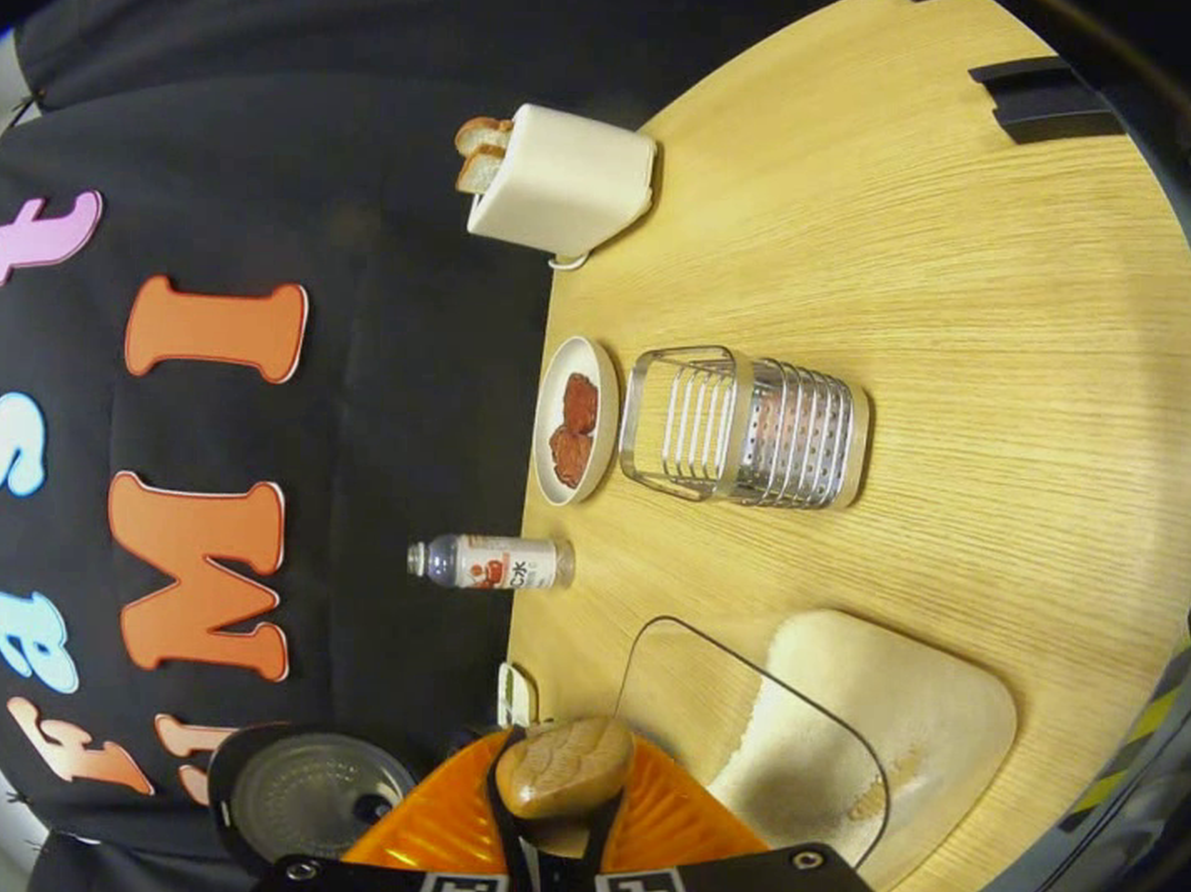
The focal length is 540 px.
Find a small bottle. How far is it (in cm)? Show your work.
Location: (492, 564)
Edges: (409, 559), (572, 567)
Size in pixels = √((572 − 409)² + (567 − 559)²) = 163 px
Real size ≈ 18.5 cm
Distance from the camera = focal length × real size ÷ size in pixels = 540 × 18.5 ÷ 163 = 61.3 cm
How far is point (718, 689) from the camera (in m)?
0.35
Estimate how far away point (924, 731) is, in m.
0.18
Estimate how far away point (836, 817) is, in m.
0.21
